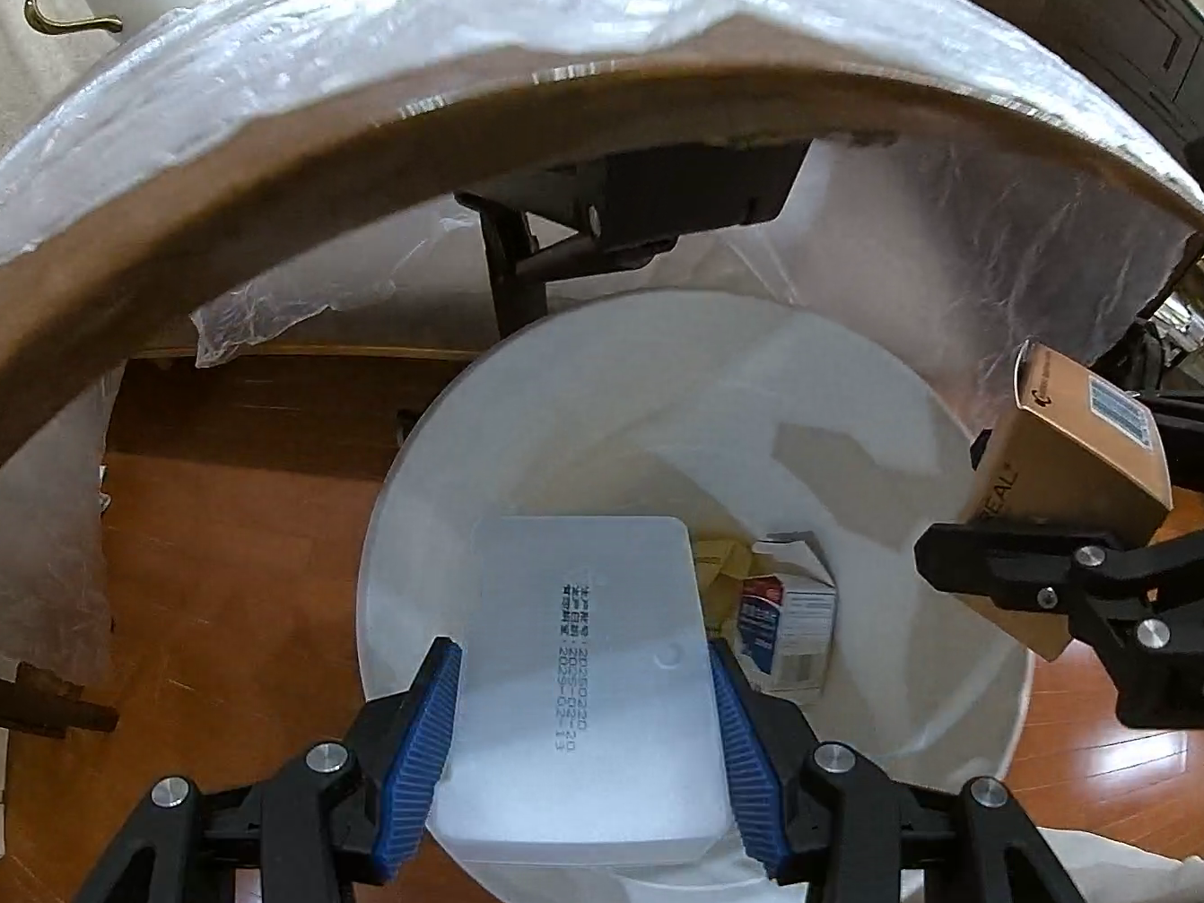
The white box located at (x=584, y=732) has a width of 2.0 inches.
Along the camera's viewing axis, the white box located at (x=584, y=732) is 3.9 inches out.
